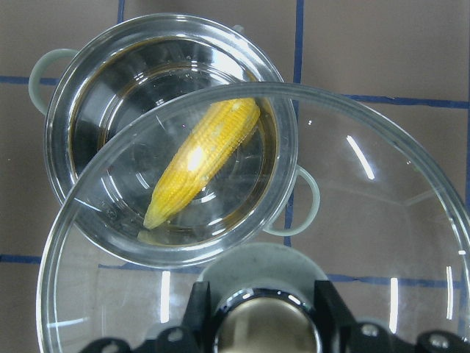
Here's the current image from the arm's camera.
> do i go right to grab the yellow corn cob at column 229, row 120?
no
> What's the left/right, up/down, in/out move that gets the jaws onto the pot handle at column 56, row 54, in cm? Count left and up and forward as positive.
[19.0, 15.7, 19.3]
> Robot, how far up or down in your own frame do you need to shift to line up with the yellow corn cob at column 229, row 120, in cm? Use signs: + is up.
9.3
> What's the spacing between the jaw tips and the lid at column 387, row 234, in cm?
34.6
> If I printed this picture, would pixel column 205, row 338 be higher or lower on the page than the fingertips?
lower
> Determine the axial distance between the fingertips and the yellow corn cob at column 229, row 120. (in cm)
21.1
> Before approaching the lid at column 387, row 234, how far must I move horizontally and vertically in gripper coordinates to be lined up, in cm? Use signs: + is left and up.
[-18.6, -5.1]
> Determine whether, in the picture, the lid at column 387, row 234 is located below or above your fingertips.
above
